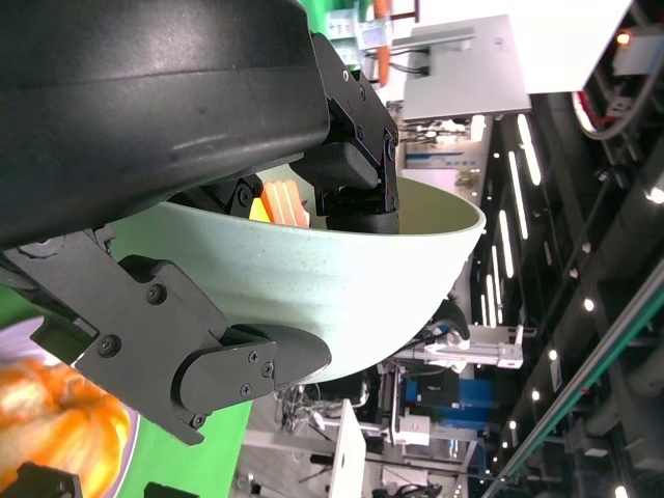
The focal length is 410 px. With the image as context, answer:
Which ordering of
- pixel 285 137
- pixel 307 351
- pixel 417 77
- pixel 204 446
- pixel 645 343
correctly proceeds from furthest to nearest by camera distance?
pixel 645 343 > pixel 417 77 > pixel 204 446 > pixel 307 351 > pixel 285 137

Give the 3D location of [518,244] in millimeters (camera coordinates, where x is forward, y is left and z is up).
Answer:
(6007, -2669, 86)

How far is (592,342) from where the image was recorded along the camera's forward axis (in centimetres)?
533.6

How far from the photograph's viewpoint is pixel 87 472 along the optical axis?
0.794 ft

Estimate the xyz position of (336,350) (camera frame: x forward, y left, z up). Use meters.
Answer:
(0.139, 0.001, -0.034)

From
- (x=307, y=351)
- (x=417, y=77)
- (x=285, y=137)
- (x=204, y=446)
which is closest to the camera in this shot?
(x=285, y=137)

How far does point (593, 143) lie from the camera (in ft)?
16.61

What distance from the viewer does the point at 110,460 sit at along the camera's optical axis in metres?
0.26

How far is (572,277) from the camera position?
5.44m

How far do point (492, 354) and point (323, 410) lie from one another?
1.46 m

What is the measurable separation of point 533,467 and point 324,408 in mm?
4701

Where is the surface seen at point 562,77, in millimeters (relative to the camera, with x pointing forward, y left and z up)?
(2100, -1175, 907)

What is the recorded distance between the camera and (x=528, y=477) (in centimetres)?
612.5

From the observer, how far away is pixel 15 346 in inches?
10.48

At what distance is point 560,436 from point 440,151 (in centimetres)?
459.6

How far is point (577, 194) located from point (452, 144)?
5.615ft

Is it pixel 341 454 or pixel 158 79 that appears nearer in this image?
pixel 158 79

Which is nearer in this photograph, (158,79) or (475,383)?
(158,79)

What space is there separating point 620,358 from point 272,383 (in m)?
5.55

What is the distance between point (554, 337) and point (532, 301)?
2.469 feet

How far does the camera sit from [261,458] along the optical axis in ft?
8.11

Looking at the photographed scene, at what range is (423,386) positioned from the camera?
10.837 ft

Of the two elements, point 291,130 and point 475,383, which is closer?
point 291,130
